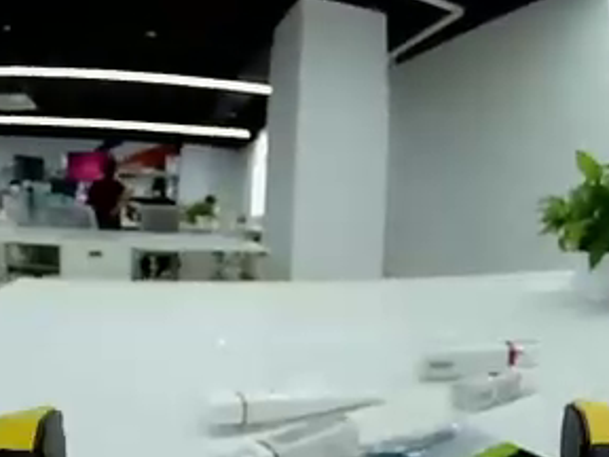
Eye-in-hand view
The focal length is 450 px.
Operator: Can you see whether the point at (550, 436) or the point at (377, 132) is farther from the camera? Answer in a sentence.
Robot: The point at (377, 132) is farther.
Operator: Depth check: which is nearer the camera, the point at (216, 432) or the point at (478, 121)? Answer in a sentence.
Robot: The point at (216, 432) is in front.
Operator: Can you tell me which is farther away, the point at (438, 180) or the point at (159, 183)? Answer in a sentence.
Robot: The point at (159, 183) is the more distant one.
